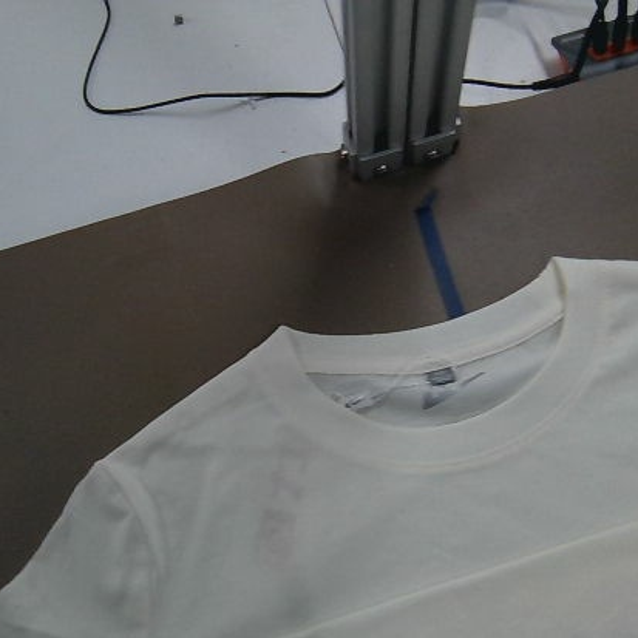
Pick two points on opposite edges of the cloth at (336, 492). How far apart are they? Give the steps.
True size ~ 16.4 cm
Edges: (274, 333), (380, 605)
Size in the image = sqrt((380 - 274)**2 + (605 - 333)**2) = 292 px
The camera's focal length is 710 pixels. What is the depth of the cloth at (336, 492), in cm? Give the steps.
Distance from the camera = focal length * true size / size in the image = 710 * 16.4 / 292 = 39.9 cm
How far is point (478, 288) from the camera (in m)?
0.42
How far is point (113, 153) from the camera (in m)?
0.63
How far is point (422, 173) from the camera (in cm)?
45.3
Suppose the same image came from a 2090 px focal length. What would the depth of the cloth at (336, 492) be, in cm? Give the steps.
Distance from the camera = focal length * true size / size in the image = 2090 * 16.4 / 292 = 117.4 cm
